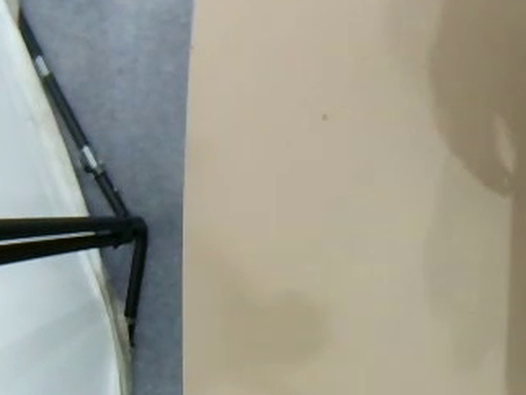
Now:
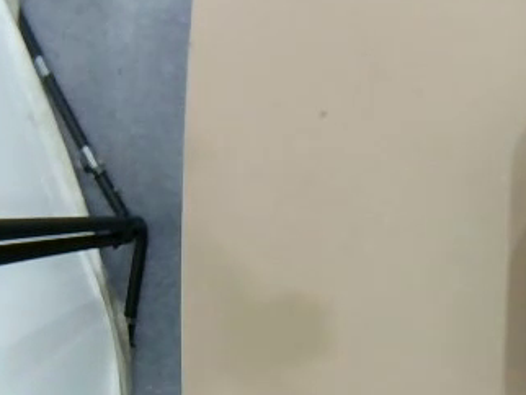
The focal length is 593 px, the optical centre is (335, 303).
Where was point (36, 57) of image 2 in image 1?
[36, 58]
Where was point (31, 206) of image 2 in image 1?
[31, 206]
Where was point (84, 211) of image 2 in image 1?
[84, 211]
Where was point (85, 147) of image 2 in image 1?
[85, 147]
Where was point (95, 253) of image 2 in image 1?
[95, 253]
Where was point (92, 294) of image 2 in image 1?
[92, 294]
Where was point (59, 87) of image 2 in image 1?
[59, 87]
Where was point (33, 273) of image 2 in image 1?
[33, 273]
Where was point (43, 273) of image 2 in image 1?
[43, 273]
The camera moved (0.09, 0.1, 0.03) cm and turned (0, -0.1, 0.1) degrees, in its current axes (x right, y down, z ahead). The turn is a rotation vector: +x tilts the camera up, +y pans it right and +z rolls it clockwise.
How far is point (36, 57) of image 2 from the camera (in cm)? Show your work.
In image 1: (36, 58)
Lens distortion: too large to triangulate
Estimated depth ≈ 106.0 cm
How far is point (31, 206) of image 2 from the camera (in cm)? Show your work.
In image 1: (31, 206)
Lens distortion: too large to triangulate
Estimated depth ≈ 98.8 cm
